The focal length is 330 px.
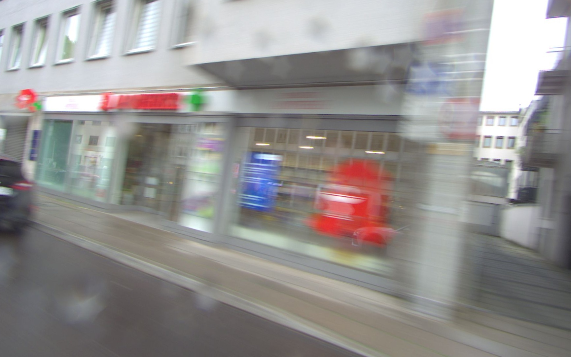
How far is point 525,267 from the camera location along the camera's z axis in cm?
1064

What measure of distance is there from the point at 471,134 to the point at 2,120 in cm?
1677

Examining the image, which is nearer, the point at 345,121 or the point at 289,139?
the point at 345,121

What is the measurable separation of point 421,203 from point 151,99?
22.9 ft

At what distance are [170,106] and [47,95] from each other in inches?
268

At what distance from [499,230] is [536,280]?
19.2m

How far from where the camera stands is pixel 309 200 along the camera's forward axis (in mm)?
7107

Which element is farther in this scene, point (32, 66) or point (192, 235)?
point (32, 66)

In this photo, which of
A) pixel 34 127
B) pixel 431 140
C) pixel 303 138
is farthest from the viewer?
pixel 34 127

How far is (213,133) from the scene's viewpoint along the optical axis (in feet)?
23.8

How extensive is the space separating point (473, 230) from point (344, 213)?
6.92 ft

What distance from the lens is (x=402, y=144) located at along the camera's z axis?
8.65m

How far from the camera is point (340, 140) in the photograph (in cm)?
941

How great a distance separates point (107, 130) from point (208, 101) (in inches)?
169

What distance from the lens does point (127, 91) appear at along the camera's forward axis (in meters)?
9.26

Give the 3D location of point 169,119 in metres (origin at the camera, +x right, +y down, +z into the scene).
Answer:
(-2.97, -1.46, 8.31)

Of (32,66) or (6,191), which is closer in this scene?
(6,191)

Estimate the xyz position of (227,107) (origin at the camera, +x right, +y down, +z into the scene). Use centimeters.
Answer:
(-132, -153, 736)

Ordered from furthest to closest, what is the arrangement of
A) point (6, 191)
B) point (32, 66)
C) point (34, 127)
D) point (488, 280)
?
1. point (32, 66)
2. point (34, 127)
3. point (488, 280)
4. point (6, 191)

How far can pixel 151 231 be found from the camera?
7.64m

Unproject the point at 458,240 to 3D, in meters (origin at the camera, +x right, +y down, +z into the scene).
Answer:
(2.55, 0.89, 4.87)

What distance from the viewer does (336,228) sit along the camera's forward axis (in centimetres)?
584

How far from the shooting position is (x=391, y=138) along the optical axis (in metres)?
8.21
